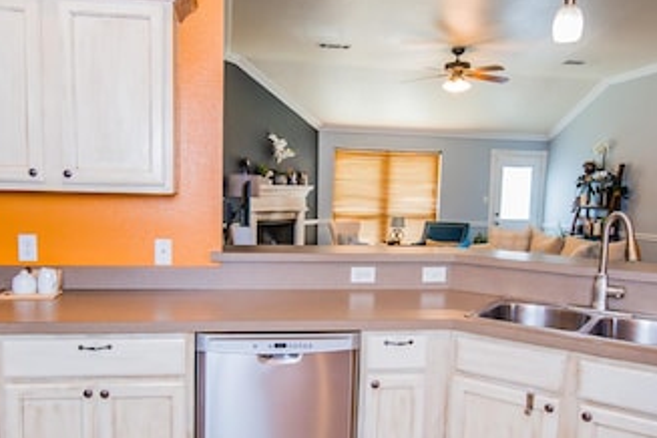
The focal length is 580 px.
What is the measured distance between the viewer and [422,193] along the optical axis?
987 centimetres

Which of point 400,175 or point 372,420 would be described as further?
point 400,175

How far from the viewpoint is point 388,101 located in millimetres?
8661

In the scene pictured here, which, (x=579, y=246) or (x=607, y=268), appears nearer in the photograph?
(x=607, y=268)

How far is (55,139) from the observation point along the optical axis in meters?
2.27

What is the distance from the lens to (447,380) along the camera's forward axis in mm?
2258

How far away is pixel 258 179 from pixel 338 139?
313 centimetres

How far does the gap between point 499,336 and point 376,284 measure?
0.81 metres

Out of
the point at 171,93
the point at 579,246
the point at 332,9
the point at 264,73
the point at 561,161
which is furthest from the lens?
the point at 561,161

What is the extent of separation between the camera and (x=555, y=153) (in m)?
9.93

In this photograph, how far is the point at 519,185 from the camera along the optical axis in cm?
1017

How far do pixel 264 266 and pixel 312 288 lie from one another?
0.84 feet

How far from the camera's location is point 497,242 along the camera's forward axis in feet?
25.8

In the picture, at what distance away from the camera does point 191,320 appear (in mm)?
2074

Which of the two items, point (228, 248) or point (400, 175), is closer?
point (228, 248)

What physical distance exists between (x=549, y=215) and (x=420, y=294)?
802 centimetres

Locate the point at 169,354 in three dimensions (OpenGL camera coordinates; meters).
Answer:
(-0.58, -0.50, -2.05)

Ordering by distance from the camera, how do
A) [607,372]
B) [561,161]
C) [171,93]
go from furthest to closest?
1. [561,161]
2. [171,93]
3. [607,372]

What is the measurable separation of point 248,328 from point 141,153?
0.84 meters

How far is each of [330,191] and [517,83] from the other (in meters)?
3.20

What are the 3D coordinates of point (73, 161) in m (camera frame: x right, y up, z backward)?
(-1.01, 0.22, -2.29)

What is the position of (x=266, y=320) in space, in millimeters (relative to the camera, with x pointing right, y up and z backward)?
(-232, -381, -2113)

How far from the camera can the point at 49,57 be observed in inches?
88.6
